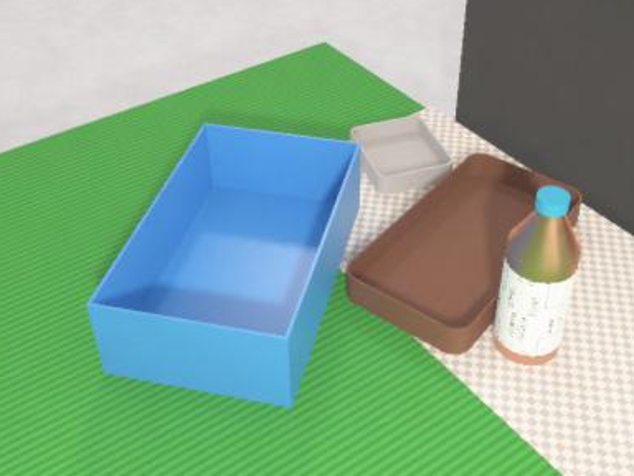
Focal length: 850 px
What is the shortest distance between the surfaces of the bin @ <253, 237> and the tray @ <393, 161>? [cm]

3.8

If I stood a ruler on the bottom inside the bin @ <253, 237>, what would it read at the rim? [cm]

9.4

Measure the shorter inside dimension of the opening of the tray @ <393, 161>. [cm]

9.9

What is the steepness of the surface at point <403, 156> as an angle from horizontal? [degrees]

0

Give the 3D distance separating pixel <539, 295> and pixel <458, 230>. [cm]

23.7

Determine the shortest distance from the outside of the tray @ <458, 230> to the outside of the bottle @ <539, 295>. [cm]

0.6

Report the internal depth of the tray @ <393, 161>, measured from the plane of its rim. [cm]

2.4

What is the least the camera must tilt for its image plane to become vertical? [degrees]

41

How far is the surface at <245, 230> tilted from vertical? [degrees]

90

